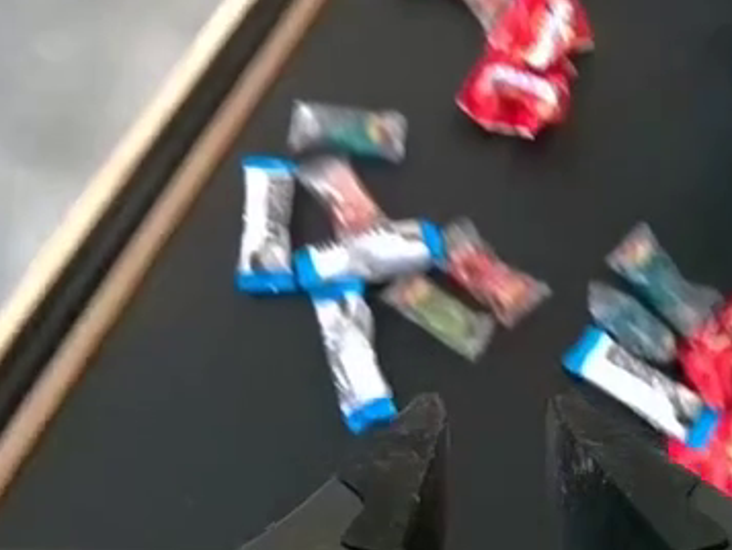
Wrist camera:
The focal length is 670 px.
[request] What distance is the surface at (419, 466) from the camera at? [cm] No need to be exact.
[reply] 8 centimeters.
[request] Estimate the camera's range to the surface at (452, 156). [cm] No need to be exact.
[reply] 47 centimeters.
[request] Work out how far the surface at (484, 259) is from the surface at (419, 466). [cm] No need to be exact.
[reply] 36 centimeters.
[request] I want to know how far the surface at (708, 382) is from the camera. [cm] No need to be exact.
[reply] 38 centimeters.
[request] I'd like the distance from the camera to the surface at (136, 358). [cm] No need to be exact.
[reply] 42 centimeters.
[request] Depth reading at the surface at (501, 202)? [cm] No need to be exact.
[reply] 45 centimeters.
[request] If I'm looking through this camera, how far away is the surface at (413, 140)? [cm] No need to be exact.
[reply] 47 centimeters.
